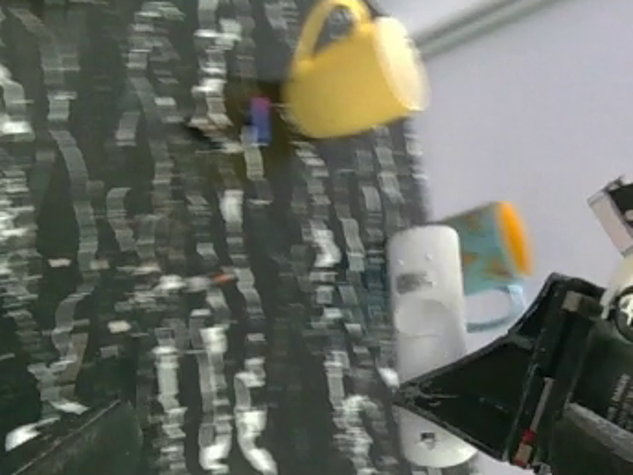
Q1. In this picture, how far from the camera is point [402, 297] (cm)? Roughly is fine. Just the number.
A1. 42

Q2. Find the distance between point [339, 317] and point [284, 231]. Give it in cm. Roughly is fine. Just the number.
A2. 9

Q3. Which of these two is further from the camera: point [317, 393], point [600, 26]?
A3. point [600, 26]

Q4. Is it point [372, 96] or point [453, 422] that's closer to the camera?
A4. point [453, 422]

Q5. If you measured straight from point [453, 422] to point [402, 297] with a ruler, what would you get (cm)? Roughly is fine. Just the number.
A5. 8

